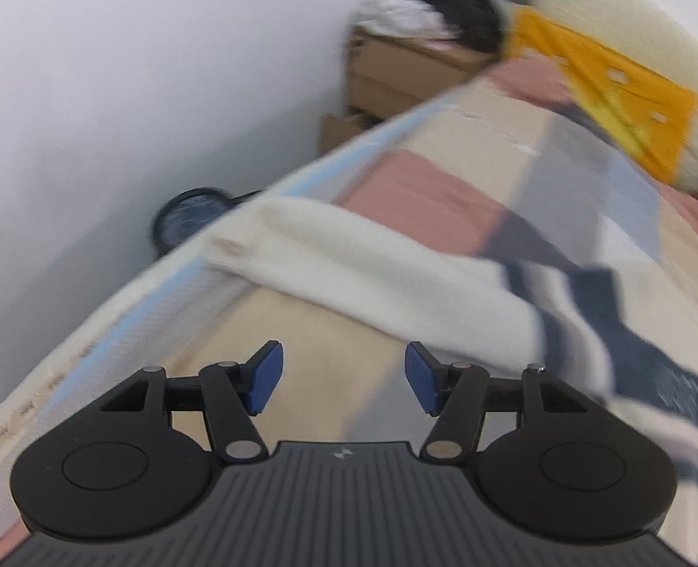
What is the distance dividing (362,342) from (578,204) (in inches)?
17.57

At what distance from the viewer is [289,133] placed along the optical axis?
1.020 metres

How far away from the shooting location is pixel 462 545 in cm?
3.8

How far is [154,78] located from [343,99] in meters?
0.700

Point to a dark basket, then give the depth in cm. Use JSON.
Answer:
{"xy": [189, 213], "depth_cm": 83.4}

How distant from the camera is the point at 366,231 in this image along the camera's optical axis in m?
0.307

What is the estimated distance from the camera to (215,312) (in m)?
0.297

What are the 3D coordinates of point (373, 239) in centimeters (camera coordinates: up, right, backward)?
(4.0, 2.2, -30.4)

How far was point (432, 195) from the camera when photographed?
0.414 meters

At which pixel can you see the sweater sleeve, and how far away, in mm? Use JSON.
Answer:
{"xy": [368, 274], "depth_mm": 315}

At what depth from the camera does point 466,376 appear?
0.095 metres

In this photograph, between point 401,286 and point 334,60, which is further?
point 334,60

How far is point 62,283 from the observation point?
667 mm

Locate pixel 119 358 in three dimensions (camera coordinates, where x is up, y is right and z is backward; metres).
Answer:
(-0.072, -0.211, -0.257)

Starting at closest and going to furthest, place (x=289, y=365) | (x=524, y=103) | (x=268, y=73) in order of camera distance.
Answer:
(x=289, y=365)
(x=524, y=103)
(x=268, y=73)

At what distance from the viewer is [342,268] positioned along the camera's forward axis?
12.66 inches

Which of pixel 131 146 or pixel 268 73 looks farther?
pixel 268 73

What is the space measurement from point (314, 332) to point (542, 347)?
8.57 inches

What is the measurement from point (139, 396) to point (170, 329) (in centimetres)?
22.4

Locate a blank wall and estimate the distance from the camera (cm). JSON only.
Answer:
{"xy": [141, 97], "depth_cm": 57.1}
